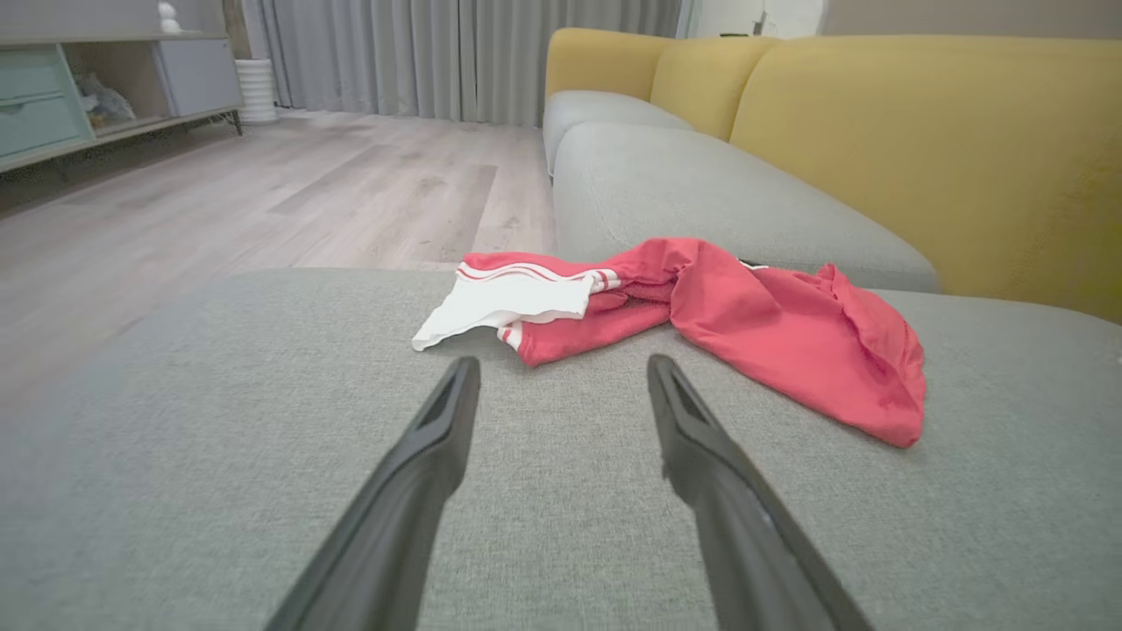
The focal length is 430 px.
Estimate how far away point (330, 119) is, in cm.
285.6
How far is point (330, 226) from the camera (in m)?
1.381
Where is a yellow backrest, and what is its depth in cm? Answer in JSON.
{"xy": [952, 132], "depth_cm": 69.1}
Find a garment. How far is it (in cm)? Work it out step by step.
Pixel: (804, 331)
Opposite edges: (457, 273), (922, 367)
Size in pixels = sqrt((922 - 457)**2 + (367 - 273)**2) = 474 px
Real size ~ 37.3 cm
Depth = focal length * real size / size in pixels = 430 * 37.3 / 474 = 33.8 cm
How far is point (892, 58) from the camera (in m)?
0.844
